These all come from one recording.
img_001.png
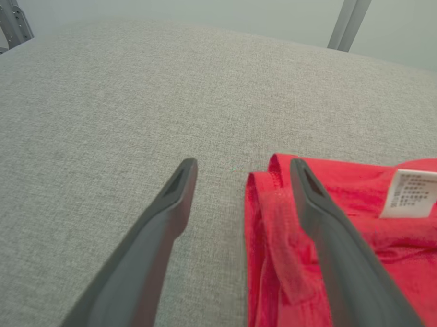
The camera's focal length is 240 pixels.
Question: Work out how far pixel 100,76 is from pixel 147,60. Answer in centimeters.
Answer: 5.5 cm.

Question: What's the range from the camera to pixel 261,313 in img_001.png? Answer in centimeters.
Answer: 11.6 cm.

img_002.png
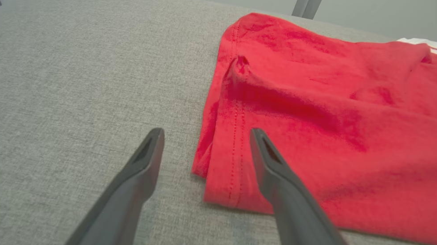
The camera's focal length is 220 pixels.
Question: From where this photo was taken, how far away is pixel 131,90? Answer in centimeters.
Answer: 16.4 cm.

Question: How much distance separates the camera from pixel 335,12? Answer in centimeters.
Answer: 64.1 cm.

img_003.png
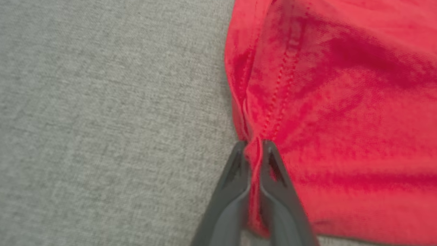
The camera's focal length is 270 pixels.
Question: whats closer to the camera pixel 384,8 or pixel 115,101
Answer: Pixel 115,101.

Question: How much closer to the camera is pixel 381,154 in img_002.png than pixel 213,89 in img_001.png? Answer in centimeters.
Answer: 8.9 cm.

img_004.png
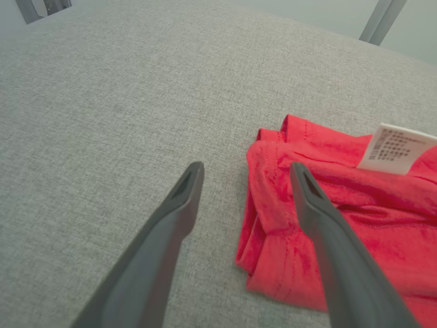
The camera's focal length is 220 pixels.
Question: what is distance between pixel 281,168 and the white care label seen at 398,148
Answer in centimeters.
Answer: 5.6 cm.

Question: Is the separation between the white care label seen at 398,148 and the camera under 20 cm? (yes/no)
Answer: Yes.

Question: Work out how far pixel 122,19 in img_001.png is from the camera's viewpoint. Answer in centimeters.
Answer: 36.8 cm.

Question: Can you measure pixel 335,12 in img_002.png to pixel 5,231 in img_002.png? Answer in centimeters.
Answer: 79.9 cm.

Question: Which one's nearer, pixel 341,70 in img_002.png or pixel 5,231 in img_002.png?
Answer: Pixel 5,231 in img_002.png.

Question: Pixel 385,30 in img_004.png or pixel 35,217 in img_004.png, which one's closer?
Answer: Pixel 35,217 in img_004.png.

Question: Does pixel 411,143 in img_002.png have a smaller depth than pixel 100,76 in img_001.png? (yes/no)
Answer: Yes.

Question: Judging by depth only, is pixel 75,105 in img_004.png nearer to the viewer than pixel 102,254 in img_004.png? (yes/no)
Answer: No.

